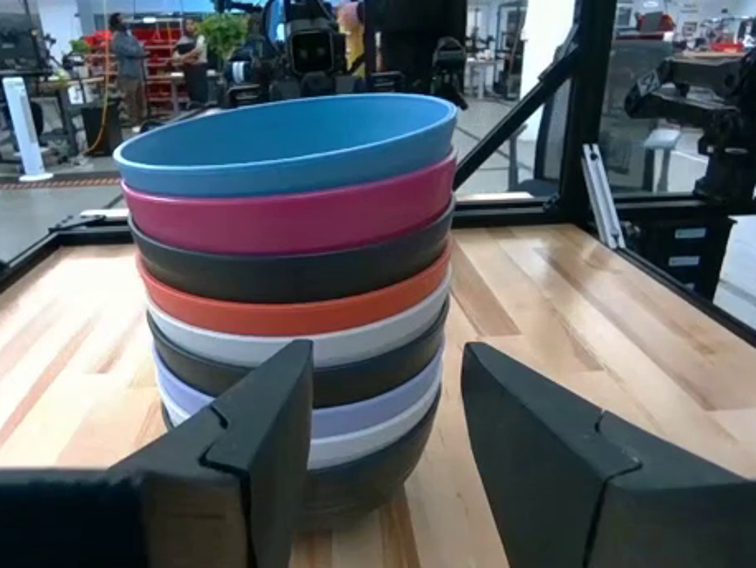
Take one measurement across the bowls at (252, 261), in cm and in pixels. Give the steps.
Real size ≈ 11.4 cm
Endpoints: (145, 266), (439, 254)
Apparent size = √((439 - 145)² + (266 - 254)²) = 294 px
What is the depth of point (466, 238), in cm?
72.7
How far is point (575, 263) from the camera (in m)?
0.633
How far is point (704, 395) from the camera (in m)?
0.390
